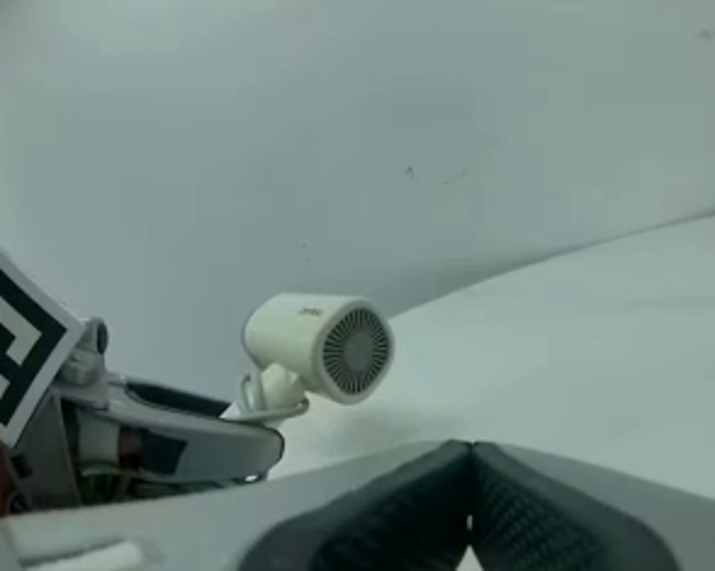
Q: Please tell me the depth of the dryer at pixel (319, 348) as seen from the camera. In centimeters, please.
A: Somewhere near 24.3 centimeters.
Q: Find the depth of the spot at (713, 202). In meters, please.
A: Estimated at 0.439 meters.
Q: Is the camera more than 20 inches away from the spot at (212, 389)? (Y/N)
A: Y
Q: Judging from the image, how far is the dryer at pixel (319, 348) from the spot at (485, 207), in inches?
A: Somewhere around 18.4 inches.
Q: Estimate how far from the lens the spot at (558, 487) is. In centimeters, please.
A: The camera is 6.8 centimeters from the spot at (558, 487).
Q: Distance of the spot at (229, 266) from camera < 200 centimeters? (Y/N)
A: Y
